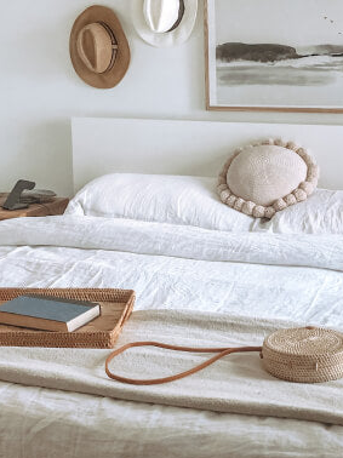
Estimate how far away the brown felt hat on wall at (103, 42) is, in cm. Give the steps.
Opposite edges: (100, 5), (100, 89)
Physical size ≈ 35.5 cm
Size in pixels = 89 − 5 = 84 px
Focal length ≈ 880 px
Depth = focal length × physical size ÷ size in pixels = 880 × 35.5 ÷ 84 = 371.9 cm
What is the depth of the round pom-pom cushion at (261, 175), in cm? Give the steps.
Opposite edges: (217, 179), (318, 179)
Physical size ≈ 37.1 cm
Size in pixels = 318 − 217 = 101 px
Depth = focal length × physical size ÷ size in pixels = 880 × 37.1 ÷ 101 = 323.2 cm
